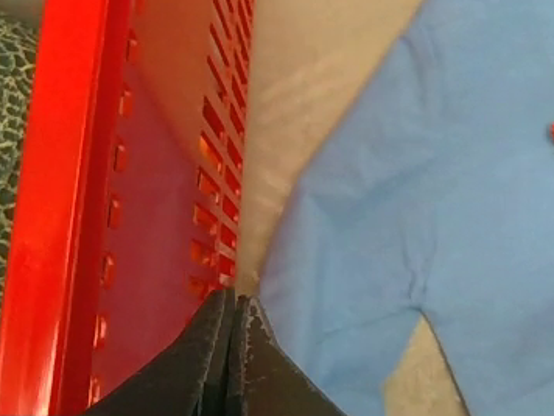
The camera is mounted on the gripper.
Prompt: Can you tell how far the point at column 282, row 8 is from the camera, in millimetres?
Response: Roughly 371 mm

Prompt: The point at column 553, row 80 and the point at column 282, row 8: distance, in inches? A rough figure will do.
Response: Roughly 6 in

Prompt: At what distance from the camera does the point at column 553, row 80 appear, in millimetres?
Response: Roughly 321 mm

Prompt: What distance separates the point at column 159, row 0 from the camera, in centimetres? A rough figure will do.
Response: Roughly 16 cm

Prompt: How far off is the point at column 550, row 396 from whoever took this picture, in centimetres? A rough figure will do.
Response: Roughly 30 cm

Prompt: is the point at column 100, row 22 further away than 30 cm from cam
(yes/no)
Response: No

